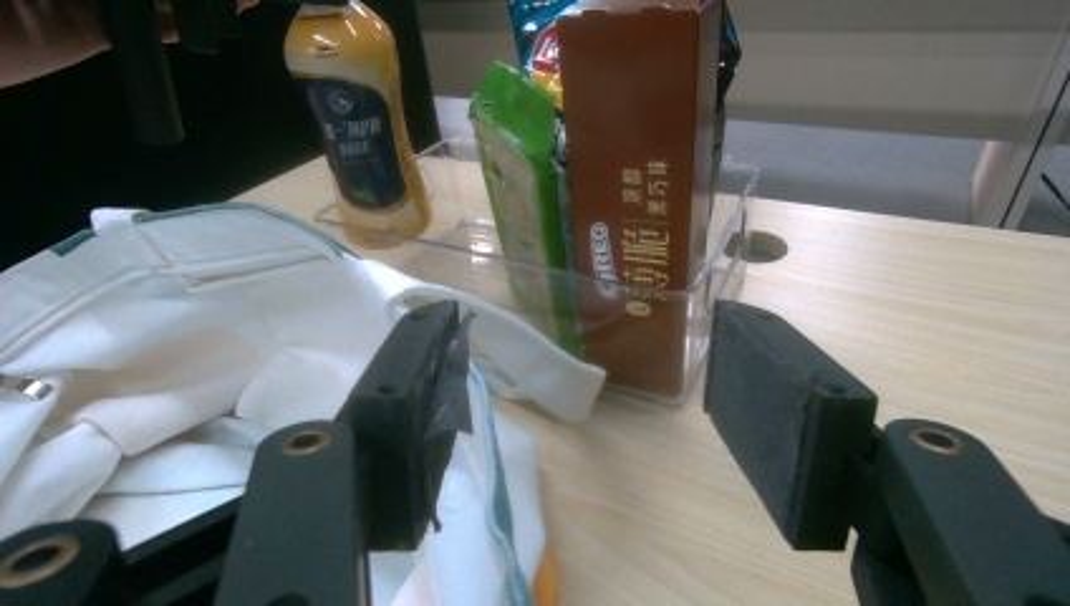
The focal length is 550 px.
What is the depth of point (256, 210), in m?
0.210
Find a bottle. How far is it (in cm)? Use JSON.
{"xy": [339, 39], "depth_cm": 28.4}
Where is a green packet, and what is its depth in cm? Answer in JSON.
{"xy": [511, 109], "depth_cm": 27.8}
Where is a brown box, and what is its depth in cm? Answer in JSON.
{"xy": [637, 49], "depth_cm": 20.1}
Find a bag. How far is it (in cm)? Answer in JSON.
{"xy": [198, 321], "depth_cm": 29.9}
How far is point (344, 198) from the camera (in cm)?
34.2
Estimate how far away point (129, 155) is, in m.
1.129
